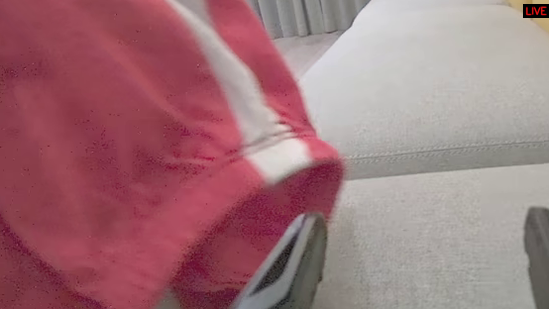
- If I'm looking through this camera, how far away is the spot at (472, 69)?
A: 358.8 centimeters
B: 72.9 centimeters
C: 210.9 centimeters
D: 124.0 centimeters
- B: 72.9 centimeters
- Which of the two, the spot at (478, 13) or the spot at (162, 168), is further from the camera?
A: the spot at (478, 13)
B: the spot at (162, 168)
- A: the spot at (478, 13)
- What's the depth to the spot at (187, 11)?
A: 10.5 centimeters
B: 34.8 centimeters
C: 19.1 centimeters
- C: 19.1 centimeters
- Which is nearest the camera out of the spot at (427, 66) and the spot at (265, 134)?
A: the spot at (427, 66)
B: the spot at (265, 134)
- B: the spot at (265, 134)
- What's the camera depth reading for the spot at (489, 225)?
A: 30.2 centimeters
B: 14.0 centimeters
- A: 30.2 centimeters
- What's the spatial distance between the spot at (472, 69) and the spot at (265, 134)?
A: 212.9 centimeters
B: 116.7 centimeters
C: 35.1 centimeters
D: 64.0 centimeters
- D: 64.0 centimeters
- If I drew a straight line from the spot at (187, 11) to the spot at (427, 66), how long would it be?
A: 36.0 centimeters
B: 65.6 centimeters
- B: 65.6 centimeters
